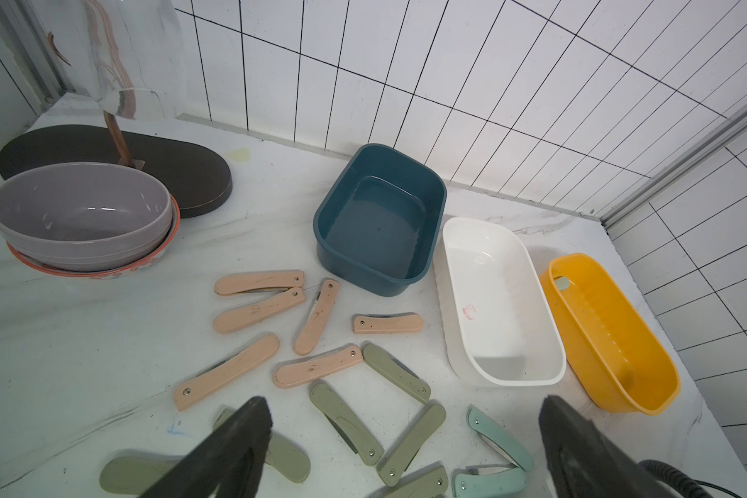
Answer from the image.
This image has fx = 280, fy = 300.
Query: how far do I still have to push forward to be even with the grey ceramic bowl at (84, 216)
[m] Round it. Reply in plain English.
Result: Estimated 0.20 m.
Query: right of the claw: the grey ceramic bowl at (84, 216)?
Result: no
